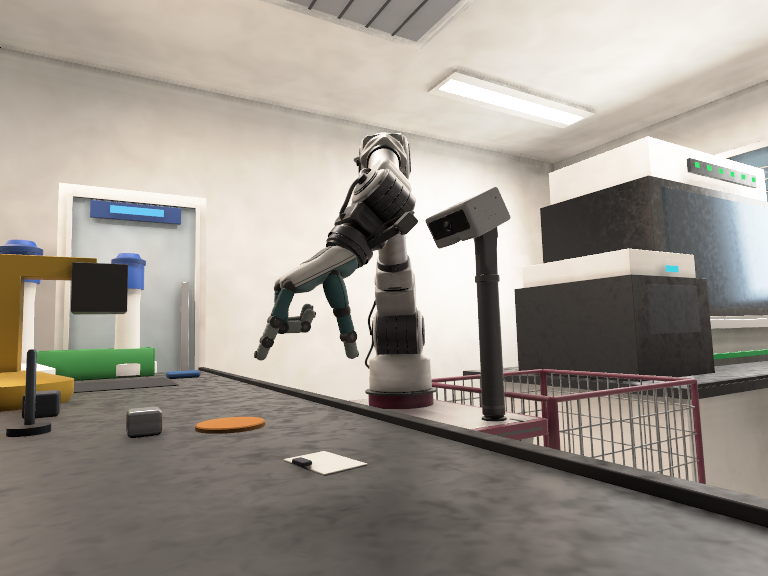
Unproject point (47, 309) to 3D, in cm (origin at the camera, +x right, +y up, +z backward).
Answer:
(-223.0, -14.2, -329.3)

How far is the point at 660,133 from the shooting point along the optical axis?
4.80 m

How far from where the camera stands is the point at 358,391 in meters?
4.37

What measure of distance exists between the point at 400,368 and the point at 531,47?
3130mm

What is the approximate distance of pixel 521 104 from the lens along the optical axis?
425.6 cm

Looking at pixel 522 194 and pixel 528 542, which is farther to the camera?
pixel 522 194

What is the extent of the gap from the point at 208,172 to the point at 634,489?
12.896 feet

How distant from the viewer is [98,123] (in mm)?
3547

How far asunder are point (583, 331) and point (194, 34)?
2.98m

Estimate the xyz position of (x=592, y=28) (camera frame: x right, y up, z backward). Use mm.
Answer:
(1376, 1712, -3278)

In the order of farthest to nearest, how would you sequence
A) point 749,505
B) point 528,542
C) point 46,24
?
point 46,24
point 749,505
point 528,542

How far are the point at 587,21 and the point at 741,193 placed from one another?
1.49 m

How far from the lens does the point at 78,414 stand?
113.9 centimetres

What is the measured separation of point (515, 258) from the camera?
17.937 ft

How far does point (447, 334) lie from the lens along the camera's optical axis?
4.91 m

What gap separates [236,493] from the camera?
527 millimetres

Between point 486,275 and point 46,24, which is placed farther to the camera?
point 46,24

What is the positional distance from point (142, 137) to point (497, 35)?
263.8 centimetres

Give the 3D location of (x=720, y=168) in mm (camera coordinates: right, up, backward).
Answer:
(2019, 717, -2981)

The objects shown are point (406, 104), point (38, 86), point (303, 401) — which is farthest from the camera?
point (406, 104)

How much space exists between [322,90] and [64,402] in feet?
10.73

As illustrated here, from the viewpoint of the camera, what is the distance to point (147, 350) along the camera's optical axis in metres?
2.29

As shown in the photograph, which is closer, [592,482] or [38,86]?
[592,482]
